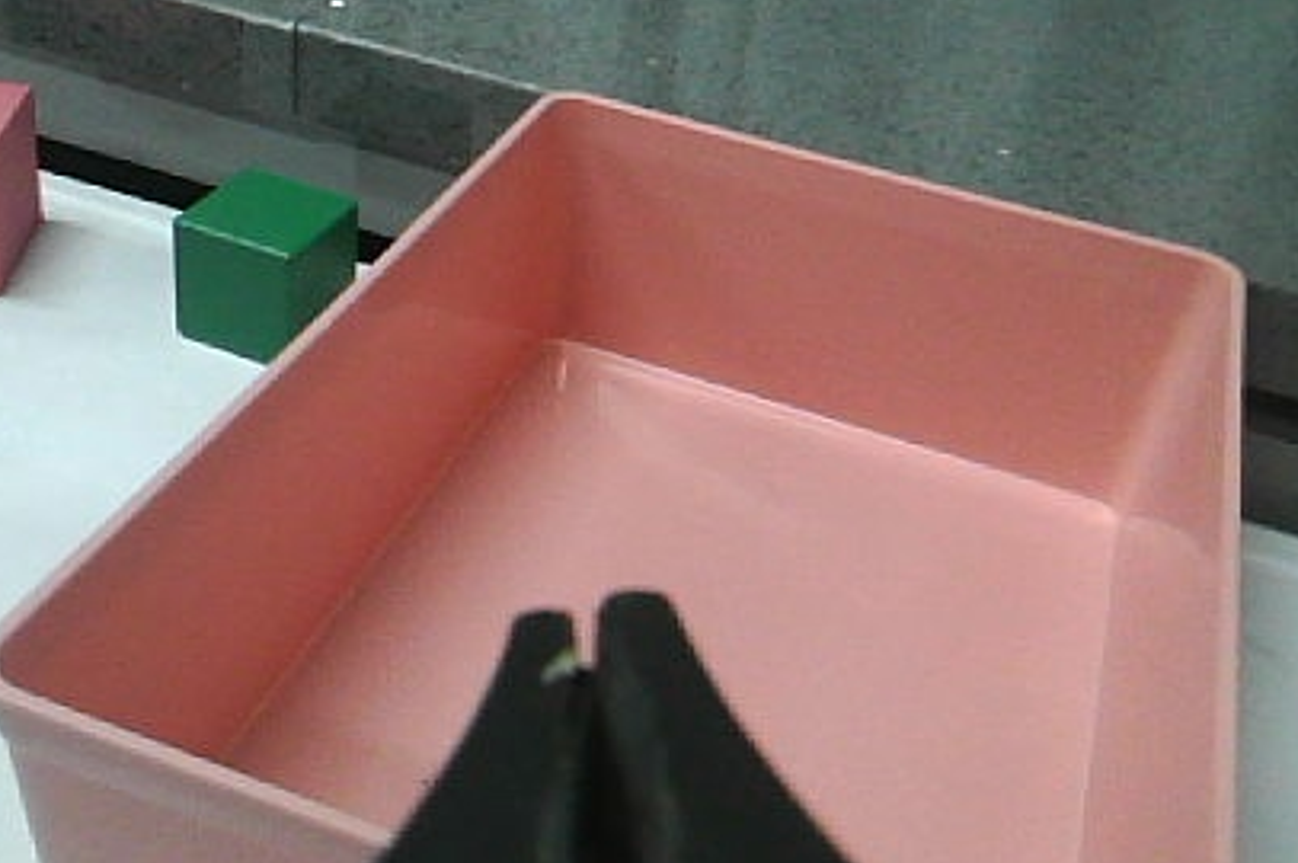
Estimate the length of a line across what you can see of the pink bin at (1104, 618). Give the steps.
True span ~ 25.9 cm
Opposite edges: (84, 549), (1240, 618)
Span in the image = sqrt((1240 - 84)**2 + (618 - 549)**2) = 1158 px
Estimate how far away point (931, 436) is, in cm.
56.1
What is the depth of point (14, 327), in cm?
57.4
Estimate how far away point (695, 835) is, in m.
0.081
